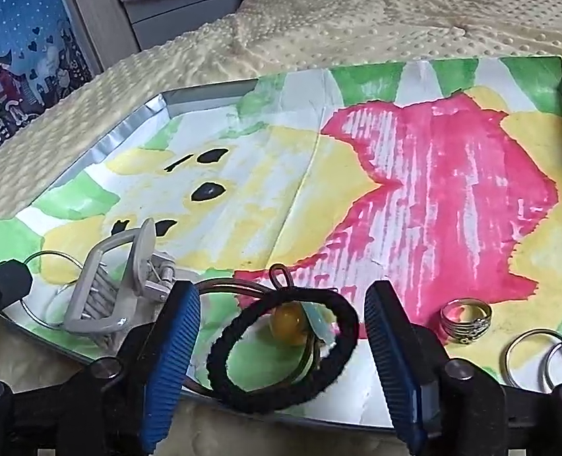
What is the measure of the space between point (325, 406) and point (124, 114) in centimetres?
37.0

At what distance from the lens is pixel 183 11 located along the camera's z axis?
1208 mm

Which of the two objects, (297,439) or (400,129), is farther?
(400,129)

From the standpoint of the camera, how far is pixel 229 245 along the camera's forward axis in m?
0.215

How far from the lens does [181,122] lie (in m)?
0.341

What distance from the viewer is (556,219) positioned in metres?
0.172

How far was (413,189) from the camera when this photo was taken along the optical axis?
0.220 meters

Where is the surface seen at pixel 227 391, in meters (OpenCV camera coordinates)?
(-0.016, 0.051, 0.118)

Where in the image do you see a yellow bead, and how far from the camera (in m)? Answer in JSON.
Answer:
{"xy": [288, 327], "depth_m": 0.153}

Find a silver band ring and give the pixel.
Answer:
(466, 320)

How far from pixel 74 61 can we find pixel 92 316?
1.133m

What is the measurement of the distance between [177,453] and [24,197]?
0.897ft

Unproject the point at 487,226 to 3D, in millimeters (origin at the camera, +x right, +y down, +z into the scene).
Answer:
(103, 1, 184)

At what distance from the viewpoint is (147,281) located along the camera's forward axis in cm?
15.9

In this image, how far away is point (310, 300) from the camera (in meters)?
0.139

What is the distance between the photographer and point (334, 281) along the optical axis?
180 mm

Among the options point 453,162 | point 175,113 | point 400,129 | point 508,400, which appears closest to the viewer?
point 508,400

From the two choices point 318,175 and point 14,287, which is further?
point 318,175

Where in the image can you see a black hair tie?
(275, 393)

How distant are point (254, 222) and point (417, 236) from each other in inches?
3.49
